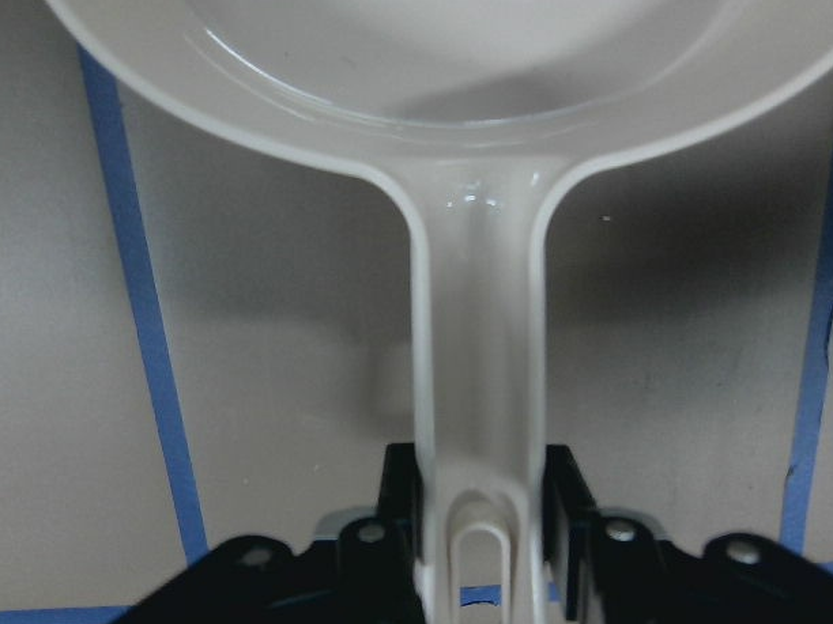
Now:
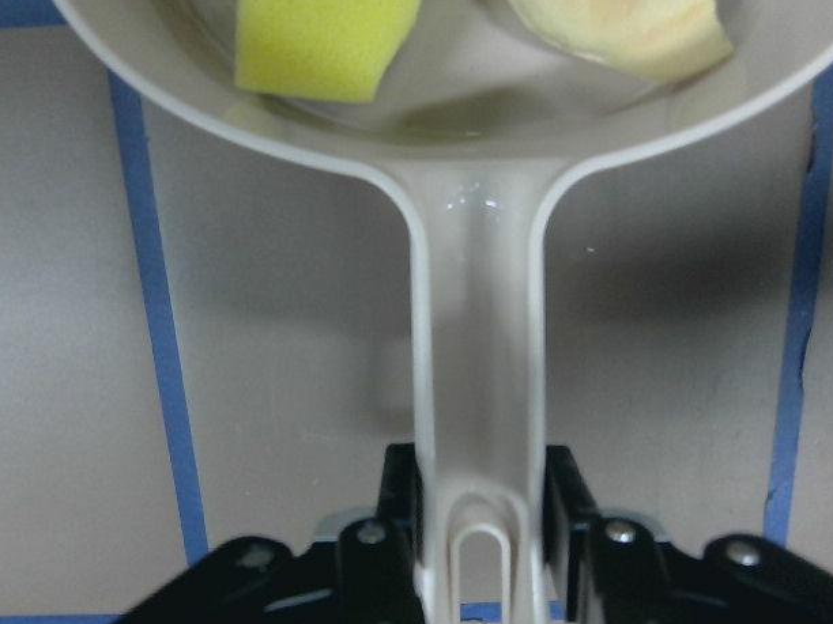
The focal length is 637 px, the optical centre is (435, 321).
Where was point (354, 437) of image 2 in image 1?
[356, 420]
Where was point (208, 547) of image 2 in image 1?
[207, 539]
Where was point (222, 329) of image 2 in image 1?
[212, 310]
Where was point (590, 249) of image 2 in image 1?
[605, 217]
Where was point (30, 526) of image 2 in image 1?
[17, 521]
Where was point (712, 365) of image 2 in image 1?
[734, 337]
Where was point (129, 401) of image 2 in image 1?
[116, 389]
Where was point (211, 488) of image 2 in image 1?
[207, 477]
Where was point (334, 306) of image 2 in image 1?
[331, 283]
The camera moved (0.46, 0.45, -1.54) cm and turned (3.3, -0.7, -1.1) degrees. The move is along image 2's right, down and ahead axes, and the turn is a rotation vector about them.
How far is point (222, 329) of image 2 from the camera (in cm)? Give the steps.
Match in image 1: (212, 310)
Lens distortion: small
Corrected for the turn = (212, 310) rotated by (-3.3, 0.7, 1.1) degrees = (220, 342)
Parallax in y = 342 - 329 = 13 px
Pixels from centre = 342 - 321 = 21 px
Depth = (focal length × move down - pixels from centre × move ahead) / parallax = (637 × 0.45 - 21 × (-1.54)) / 13 = (286.65 - (-32.34)) / 13 = 318.99 / 13 = 24.5 cm
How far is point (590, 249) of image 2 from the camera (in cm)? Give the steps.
Match in image 1: (605, 217)
Lens distortion: small
Corrected for the turn = (605, 217) rotated by (-3.3, 0.7, 1.1) degrees = (614, 257)
Parallax in x = 614 - 590 = 24 px
Pixels from centre = 614 - 435 = 179 px
Depth = (focal length × move right - pixels from centre × move ahead) / parallax = (637 × 0.46 - 179 × (-1.54)) / 24 = (293.02 - (-275.66)) / 24 = 568.68 / 24 = 23.7 cm
